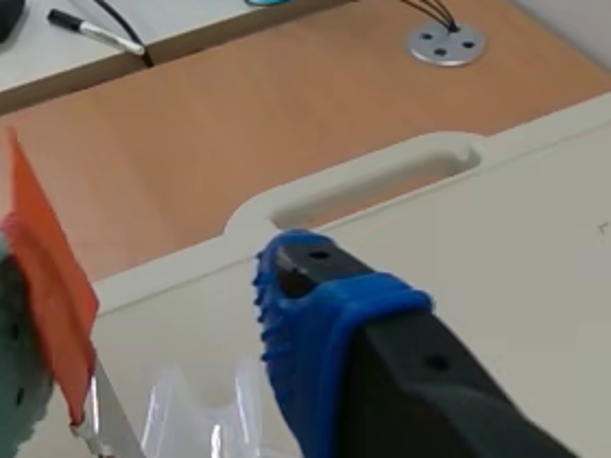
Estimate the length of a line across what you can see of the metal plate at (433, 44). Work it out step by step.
Physical span ≈ 7.5 cm
Opposite edges: (407, 41), (485, 48)
Span in pixels = sqrt((485 - 407)^2 + (48 - 41)^2) = 78 px
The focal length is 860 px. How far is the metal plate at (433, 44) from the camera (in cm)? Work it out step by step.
Distance = focal length * physical span / span in pixels = 860 * 7.5 / 78 = 82.7 cm
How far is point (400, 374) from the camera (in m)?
0.078
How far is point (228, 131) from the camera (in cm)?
76.7
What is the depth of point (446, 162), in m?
0.398
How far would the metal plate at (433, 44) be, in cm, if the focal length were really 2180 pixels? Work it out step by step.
Distance = focal length * physical span / span in pixels = 2180 * 7.5 / 78 = 209.6 cm
